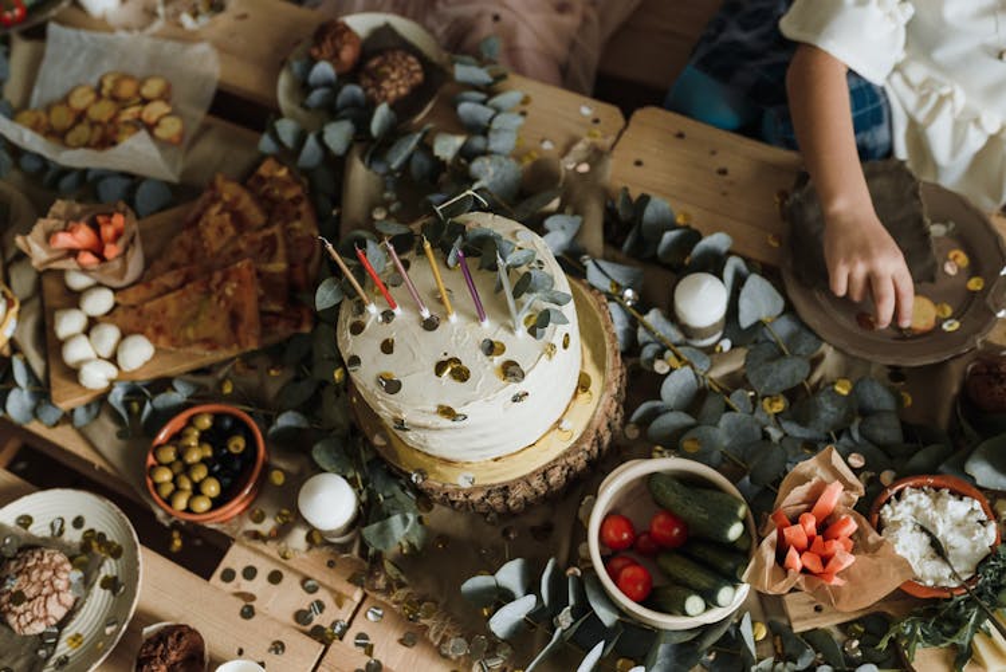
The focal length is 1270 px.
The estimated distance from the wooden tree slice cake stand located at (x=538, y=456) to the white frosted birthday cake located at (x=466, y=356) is 13.0 cm.
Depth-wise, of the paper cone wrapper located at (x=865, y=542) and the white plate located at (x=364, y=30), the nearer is the paper cone wrapper.
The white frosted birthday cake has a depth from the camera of 96.9 cm.
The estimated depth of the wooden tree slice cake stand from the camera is 104.9 cm.
